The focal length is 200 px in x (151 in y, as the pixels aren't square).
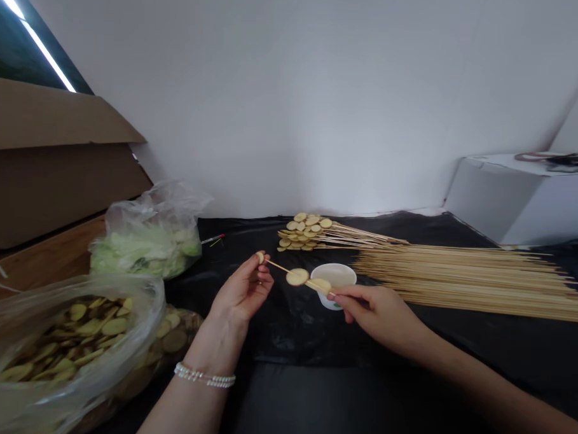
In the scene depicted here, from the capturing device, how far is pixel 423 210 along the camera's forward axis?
636mm

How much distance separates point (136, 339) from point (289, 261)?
0.993 ft

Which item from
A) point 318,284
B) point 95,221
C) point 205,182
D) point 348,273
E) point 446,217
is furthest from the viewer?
point 205,182

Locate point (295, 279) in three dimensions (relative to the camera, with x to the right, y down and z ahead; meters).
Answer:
(0.010, 0.124, 0.301)

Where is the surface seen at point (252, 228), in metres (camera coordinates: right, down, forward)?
(-0.127, 0.052, 0.700)

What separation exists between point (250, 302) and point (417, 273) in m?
0.31

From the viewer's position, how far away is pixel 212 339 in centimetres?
23.7

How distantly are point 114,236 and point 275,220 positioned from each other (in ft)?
1.42

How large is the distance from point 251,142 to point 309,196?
295 mm

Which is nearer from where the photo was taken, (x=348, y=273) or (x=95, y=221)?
(x=348, y=273)

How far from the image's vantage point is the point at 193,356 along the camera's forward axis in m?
0.23

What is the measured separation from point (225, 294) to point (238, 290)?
0.02 m

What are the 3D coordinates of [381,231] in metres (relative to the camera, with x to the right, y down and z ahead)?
(0.270, 0.054, 0.568)

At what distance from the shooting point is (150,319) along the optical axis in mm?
258

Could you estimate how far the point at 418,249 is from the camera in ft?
1.49

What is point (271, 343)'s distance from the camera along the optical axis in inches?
11.65

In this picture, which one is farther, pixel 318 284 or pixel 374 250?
pixel 374 250

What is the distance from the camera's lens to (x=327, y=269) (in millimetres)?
348

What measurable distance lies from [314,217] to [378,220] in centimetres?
22.2

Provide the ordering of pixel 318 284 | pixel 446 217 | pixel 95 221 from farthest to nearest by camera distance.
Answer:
pixel 446 217, pixel 95 221, pixel 318 284

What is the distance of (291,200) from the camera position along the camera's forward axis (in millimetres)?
680

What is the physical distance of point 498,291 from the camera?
31.9cm
